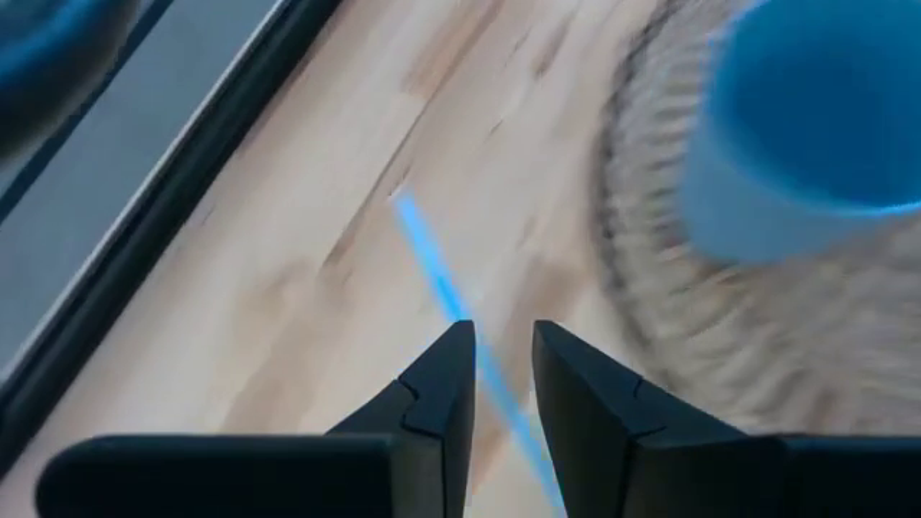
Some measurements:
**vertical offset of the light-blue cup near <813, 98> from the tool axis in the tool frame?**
It's 0.055 m up in the gripper's frame.

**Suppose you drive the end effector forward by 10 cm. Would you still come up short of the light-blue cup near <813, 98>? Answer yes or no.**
No.

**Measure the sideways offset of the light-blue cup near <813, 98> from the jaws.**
Estimate: 0.105 m to the right.

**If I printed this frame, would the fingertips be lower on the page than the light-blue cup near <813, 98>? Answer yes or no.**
Yes.

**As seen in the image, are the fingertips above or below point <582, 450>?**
The fingertips appear above point <582, 450> in the image.

